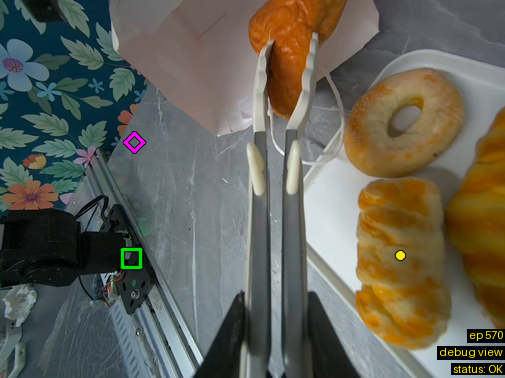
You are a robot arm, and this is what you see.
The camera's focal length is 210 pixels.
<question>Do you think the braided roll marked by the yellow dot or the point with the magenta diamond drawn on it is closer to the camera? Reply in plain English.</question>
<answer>Out of the braided roll marked by the yellow dot and the point with the magenta diamond drawn on it, closest to the camera is the braided roll marked by the yellow dot.</answer>
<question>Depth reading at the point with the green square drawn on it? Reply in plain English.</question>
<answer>The depth of the point with the green square drawn on it is 0.391 meters.</answer>
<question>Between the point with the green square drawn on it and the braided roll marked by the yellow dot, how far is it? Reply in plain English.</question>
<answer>The point with the green square drawn on it lies at a distance from the braided roll marked by the yellow dot of about 0.402 meters.</answer>
